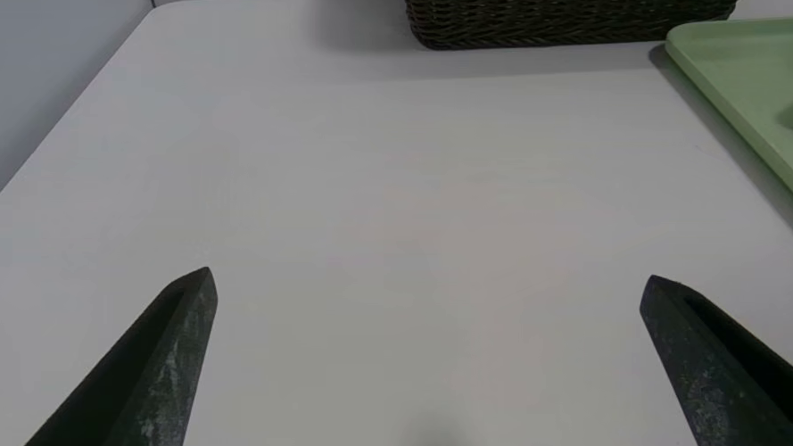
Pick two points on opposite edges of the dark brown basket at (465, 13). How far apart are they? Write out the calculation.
Actual span ≈ 23.0 cm
Opposite edges: (408, 15), (727, 15)
Span in the image = 727 - 408 = 319 px
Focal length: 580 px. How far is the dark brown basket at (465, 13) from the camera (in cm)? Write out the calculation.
Distance from the camera = focal length * actual span / span in the image = 580 * 23.0 / 319 = 41.8 cm
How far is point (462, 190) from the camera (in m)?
0.304
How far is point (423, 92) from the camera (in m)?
0.389
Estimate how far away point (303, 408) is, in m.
0.211
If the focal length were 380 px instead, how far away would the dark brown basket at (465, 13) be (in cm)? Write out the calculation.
Distance from the camera = focal length * actual span / span in the image = 380 * 23.0 / 319 = 27.4 cm
